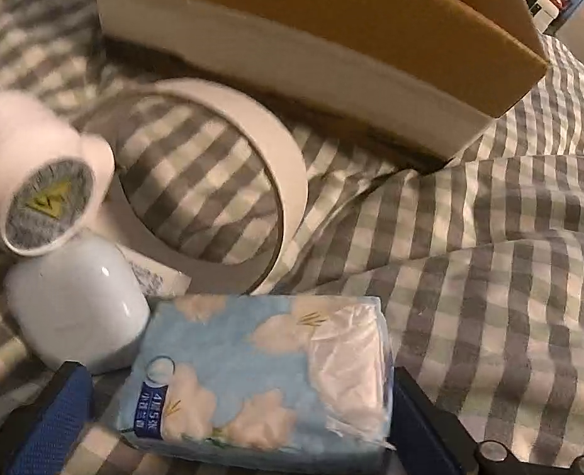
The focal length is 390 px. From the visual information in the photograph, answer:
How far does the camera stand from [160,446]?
0.297 feet

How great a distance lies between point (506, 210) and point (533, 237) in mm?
30

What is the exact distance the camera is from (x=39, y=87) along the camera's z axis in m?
0.159

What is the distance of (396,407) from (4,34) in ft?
0.810

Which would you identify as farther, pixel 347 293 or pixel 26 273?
pixel 347 293

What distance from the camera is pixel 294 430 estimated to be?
0.264 feet

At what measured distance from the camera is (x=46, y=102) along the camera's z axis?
0.158 meters

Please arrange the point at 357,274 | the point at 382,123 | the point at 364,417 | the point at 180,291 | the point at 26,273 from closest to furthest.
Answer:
the point at 364,417, the point at 26,273, the point at 180,291, the point at 357,274, the point at 382,123

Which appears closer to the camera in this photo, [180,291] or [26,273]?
[26,273]

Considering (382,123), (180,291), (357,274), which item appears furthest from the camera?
(382,123)

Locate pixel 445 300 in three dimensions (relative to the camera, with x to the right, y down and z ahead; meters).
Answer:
(0.058, 0.023, 0.137)

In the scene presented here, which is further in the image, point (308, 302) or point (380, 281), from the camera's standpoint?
point (380, 281)

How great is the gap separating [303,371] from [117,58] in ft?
0.642

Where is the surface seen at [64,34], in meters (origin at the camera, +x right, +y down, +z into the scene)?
(-0.124, -0.119, 0.172)

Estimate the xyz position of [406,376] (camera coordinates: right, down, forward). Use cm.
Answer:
(3.3, 3.8, 10.1)

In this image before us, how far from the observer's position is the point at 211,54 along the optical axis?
175 mm

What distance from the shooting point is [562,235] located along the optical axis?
0.161 meters

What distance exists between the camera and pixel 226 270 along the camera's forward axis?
0.509 ft

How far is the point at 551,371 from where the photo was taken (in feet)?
0.330

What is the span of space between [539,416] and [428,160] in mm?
156

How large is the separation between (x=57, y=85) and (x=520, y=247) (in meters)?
0.238

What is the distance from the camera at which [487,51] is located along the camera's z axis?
0.451 ft

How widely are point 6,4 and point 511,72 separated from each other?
26.7 cm
